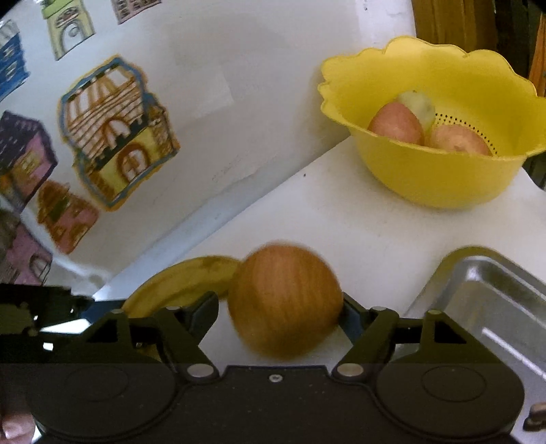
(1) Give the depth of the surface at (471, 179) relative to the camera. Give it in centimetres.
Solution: Approx. 12 cm
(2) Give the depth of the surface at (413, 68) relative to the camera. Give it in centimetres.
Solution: Approx. 21 cm
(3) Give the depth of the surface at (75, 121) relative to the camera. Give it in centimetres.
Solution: Approx. 12 cm
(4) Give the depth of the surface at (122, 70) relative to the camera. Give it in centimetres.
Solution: Approx. 13 cm
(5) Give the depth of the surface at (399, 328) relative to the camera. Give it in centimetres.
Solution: Approx. 8 cm
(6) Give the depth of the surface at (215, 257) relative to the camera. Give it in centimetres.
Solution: Approx. 18 cm
